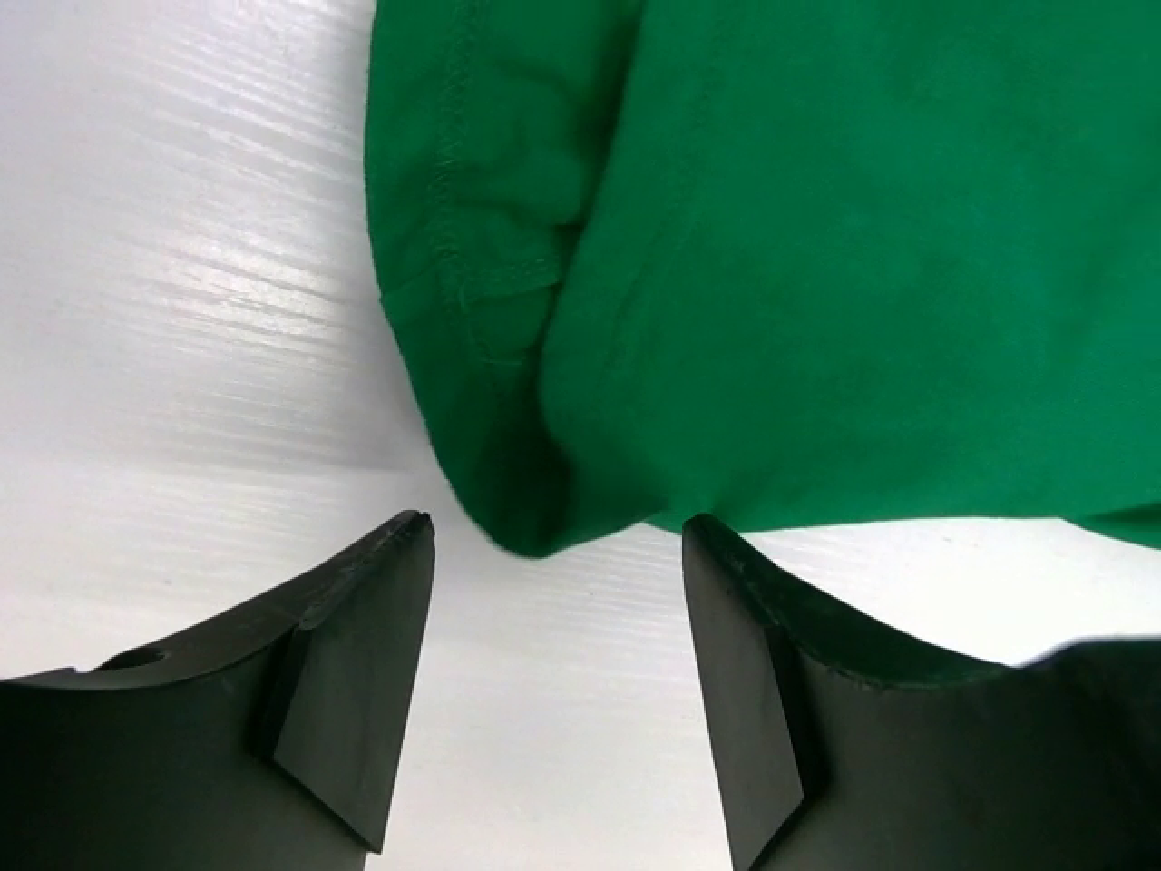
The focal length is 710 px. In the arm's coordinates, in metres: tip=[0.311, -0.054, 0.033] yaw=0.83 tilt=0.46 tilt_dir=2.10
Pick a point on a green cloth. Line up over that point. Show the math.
Green cloth: pixel (764, 264)
Spot straight below the gripper: (549, 483)
Offset right in the picture ≈ 0.042 m
Offset up in the picture ≈ 0.052 m
Picture right, in the arm's axes = (cos(yaw), sin(yaw)) = (cos(0.83), sin(0.83)) = (0.675, 0.738)
Picture up, in the arm's axes = (-sin(yaw), cos(yaw)) = (-0.738, 0.675)
Move = offset right × picture right + offset up × picture up = 0.042 × (0.675, 0.738) + 0.052 × (-0.738, 0.675) = (-0.010, 0.066) m
New position = tip + move = (0.311, -0.054) + (-0.010, 0.066) = (0.301, 0.012) m
Length of the move = √((-0.010)² + 0.066²) = 0.067 m
Lined up already (within 0.02 m)? 0.067 ≥ 0.02, so no
